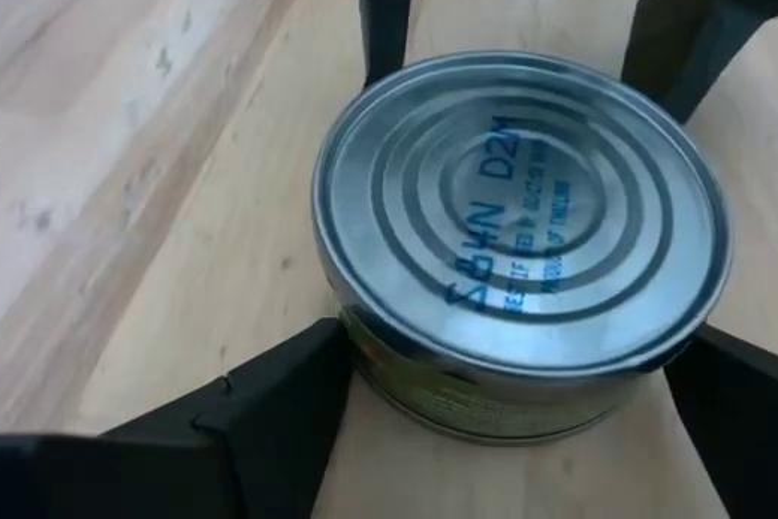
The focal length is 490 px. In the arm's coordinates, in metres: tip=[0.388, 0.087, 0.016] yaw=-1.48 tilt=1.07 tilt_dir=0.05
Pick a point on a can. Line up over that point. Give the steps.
Can: at (521, 219)
Going straight down, the gripper lands at: (505, 334)
Error right in the picture ≈ -0.002 m
Error up in the picture ≈ 0.004 m
Picture right, in the arm's axes = (cos(yaw), sin(yaw)) = (cos(-1.48), sin(-1.48)) = (0.091, -0.996)
Picture up, in the arm's axes = (-sin(yaw), cos(yaw)) = (0.996, 0.091)
Move = error right × picture right + error up × picture up = -0.002 × (0.091, -0.996) + 0.004 × (0.996, 0.091) = (0.004, 0.002) m
New position = tip + move = (0.388, 0.087) + (0.004, 0.002) = (0.392, 0.089) m
Distance to move = √(0.004² + 0.002²) = 0.004 m
Lined up before the move (within 0.02 m)? 0.004 < 0.02, so yes
